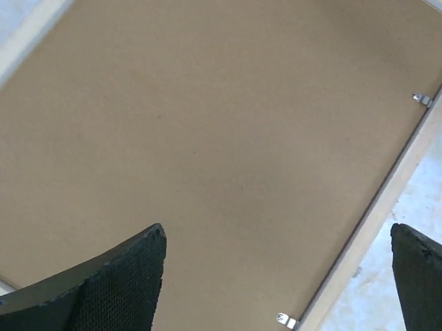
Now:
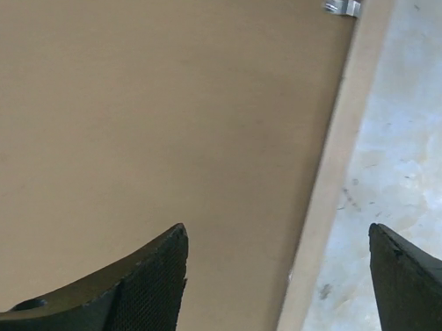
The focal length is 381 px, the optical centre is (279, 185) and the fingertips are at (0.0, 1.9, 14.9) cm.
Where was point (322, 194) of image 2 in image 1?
[374, 216]
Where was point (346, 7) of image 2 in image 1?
[423, 99]
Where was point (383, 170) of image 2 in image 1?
[414, 199]
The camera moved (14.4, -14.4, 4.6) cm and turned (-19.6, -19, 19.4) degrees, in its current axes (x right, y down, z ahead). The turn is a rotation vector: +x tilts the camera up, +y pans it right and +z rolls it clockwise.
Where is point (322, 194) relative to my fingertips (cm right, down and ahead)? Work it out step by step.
In image 1: (374, 216)
Lens distortion: small
With the camera's turn undone = (374, 216) rotated by (19.6, 19, -19.4) degrees = (516, 12)
Shift in x = 516 - 322 = 194 px
Pixels from centre = 516 - 279 = 237 px
Depth = (focal length * move right - pixels from centre * move ahead) / shift = (381 * 14.4 - 237 * 4.6) / 194 = (5486.4 - 1090.2) / 194 = 4396.2 / 194 = 22.7 cm
Right of the camera = (x - centre x) * depth / focal length = (322 - 279) * 22.7 / 381 = 2.6 cm
Down from the camera = (y - centre y) * depth / focal length = (194 - 185) * 22.7 / 381 = 0.5 cm
Offset = (right, down, depth) - fingertips = (2.6, 0.5, 22.7) - (0.0, 1.9, 14.9) = (2.6, -1.4, 7.8) cm
Between the fingers? no
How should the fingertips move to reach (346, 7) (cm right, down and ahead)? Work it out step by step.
In image 1: (423, 99)
Lens distortion: small
With the camera's turn undone = (423, 99) rotated by (19.6, 19, -19.4) degrees = (560, -190)
Shift in x = 560 - 346 = 214 px
Pixels from centre = 560 - 279 = 281 px
Depth = (focal length * move right - pixels from centre * move ahead) / shift = (381 * 14.4 - 281 * 4.6) / 214 = (5486.4 - 1292.6) / 214 = 4193.8 / 214 = 19.6 cm
Right of the camera = (x - centre x) * depth / focal length = (346 - 279) * 19.6 / 381 = 3.4 cm
Down from the camera = (y - centre y) * depth / focal length = (7 - 185) * 19.6 / 381 = -9.2 cm
Offset = (right, down, depth) - fingertips = (3.4, -9.2, 19.6) - (0.0, 1.9, 14.9) = (3.4, -11.1, 4.7) cm
Between the fingers? no
